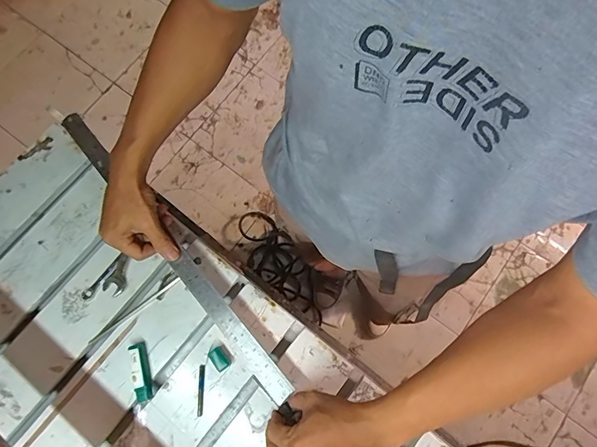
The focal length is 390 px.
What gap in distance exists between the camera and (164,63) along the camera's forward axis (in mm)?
448

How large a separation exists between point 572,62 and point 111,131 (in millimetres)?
1572

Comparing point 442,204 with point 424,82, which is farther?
point 442,204

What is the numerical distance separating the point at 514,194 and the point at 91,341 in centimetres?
56.4

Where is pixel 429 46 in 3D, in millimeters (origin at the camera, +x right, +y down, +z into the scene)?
(72, -97, 214)

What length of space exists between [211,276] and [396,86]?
419 millimetres

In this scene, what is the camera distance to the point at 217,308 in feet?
1.75

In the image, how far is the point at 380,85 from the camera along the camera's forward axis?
0.828 ft

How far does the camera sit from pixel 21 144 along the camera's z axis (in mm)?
1493

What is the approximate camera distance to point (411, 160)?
0.32 meters

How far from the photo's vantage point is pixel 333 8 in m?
0.23

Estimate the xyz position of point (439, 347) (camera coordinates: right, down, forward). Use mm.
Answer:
(464, 406, 1289)

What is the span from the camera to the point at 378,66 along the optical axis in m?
0.24

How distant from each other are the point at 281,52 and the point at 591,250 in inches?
57.12

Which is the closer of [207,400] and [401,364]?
[207,400]

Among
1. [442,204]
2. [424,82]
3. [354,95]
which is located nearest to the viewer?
[424,82]

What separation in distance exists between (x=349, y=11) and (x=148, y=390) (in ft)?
1.69

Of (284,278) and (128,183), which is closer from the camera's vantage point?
(128,183)

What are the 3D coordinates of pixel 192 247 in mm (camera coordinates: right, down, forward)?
(-158, 36, 587)

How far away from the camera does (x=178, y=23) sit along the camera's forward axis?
427mm

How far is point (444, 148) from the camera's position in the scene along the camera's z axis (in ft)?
0.92

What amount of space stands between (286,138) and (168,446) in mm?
431

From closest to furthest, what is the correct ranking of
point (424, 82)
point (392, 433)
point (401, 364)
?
point (424, 82)
point (392, 433)
point (401, 364)
